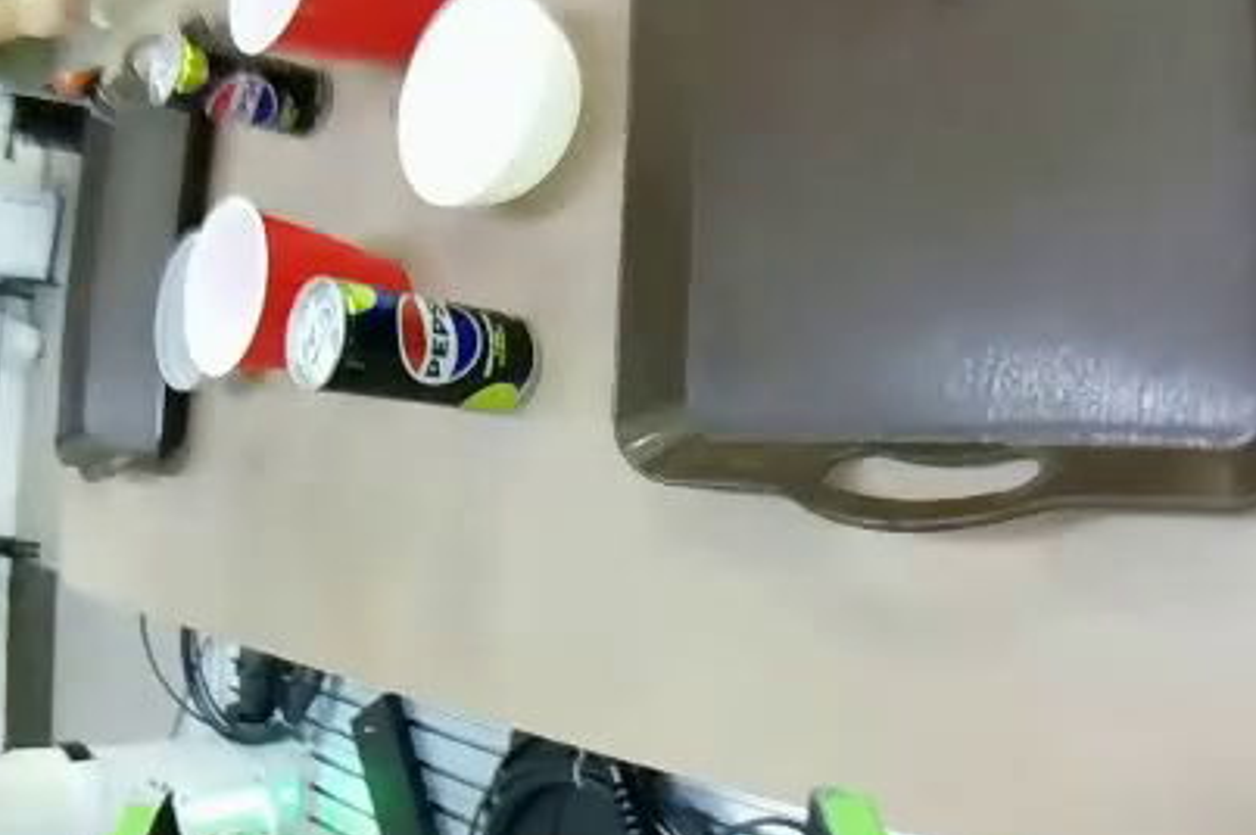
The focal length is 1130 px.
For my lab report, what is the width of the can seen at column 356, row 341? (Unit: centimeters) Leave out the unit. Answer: 5
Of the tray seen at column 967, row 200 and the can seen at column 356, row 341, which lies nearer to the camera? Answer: tray
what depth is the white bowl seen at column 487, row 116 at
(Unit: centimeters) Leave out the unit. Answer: 52
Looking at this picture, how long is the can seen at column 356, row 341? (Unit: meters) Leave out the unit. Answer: 0.12
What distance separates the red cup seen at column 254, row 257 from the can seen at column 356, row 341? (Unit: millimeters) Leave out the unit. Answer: 127
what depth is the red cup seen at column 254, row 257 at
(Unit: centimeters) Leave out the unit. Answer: 58
